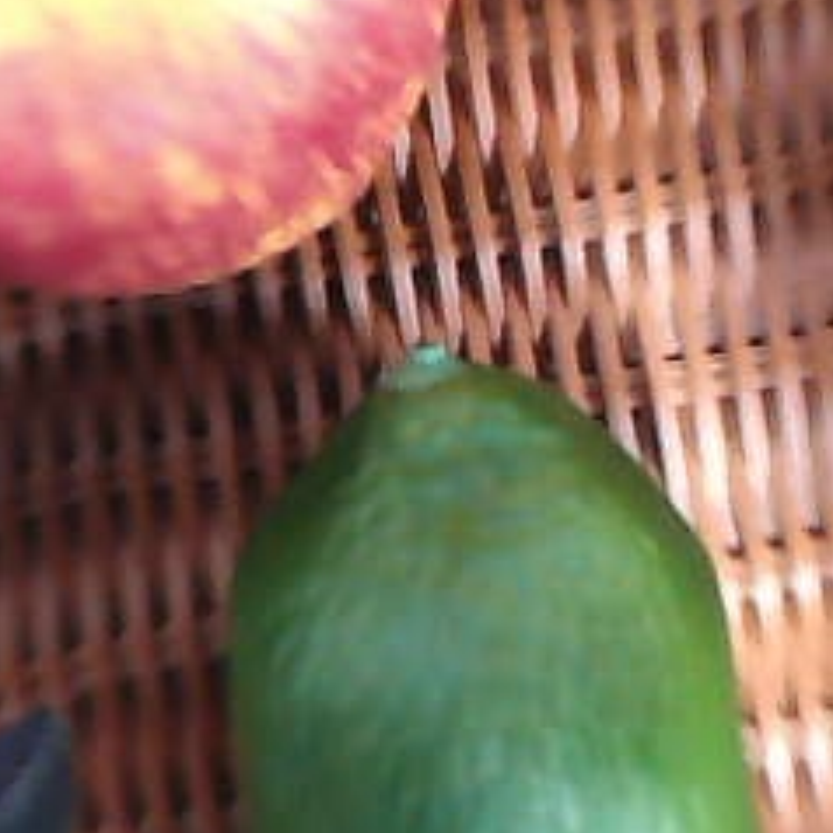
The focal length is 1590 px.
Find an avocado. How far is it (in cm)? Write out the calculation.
Position in the image: (481, 677)
Endpoints: (245, 819), (740, 742)
Apparent size = √((740 - 245)² + (819 - 742)²) = 501 px
Actual size ≈ 4.8 cm
Depth = focal length · actual size / apparent size = 1590 · 4.8 / 501 = 15.2 cm
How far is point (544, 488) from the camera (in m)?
0.150
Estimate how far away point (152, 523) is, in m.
0.195
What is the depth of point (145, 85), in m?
0.131
